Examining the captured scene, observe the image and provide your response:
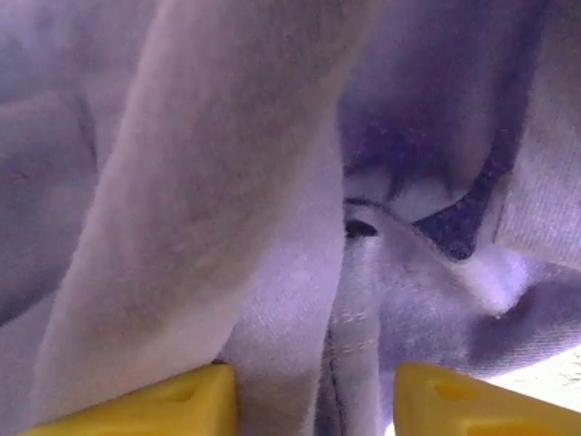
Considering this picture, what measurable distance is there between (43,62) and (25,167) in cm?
2.9

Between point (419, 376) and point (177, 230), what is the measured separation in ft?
0.14

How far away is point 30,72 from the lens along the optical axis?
0.14 metres

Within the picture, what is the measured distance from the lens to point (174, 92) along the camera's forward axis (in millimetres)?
71

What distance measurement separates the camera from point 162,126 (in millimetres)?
72

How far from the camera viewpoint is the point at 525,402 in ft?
0.25

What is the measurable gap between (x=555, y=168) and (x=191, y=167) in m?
0.06

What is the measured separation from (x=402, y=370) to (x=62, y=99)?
0.11 metres

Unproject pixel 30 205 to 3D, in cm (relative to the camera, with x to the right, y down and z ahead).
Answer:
(-6.3, -0.3, 13.7)

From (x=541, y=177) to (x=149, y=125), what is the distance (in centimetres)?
6.6

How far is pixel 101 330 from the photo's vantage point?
0.08 metres

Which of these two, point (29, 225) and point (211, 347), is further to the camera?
point (29, 225)

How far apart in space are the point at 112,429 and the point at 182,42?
5.0 cm

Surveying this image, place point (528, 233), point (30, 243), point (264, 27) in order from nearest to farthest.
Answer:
point (264, 27), point (528, 233), point (30, 243)

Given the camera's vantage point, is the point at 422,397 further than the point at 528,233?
No

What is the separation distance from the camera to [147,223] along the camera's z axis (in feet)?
0.25

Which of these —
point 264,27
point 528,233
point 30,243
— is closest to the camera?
point 264,27

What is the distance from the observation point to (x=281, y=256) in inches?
3.34

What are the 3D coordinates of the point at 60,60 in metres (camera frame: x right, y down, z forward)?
(-0.059, -0.041, 0.143)

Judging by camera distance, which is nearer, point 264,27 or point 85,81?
point 264,27

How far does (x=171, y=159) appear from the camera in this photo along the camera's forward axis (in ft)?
0.24

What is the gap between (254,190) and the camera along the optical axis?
0.08m

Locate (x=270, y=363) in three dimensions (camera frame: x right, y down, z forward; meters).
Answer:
(-0.003, 0.022, 0.086)
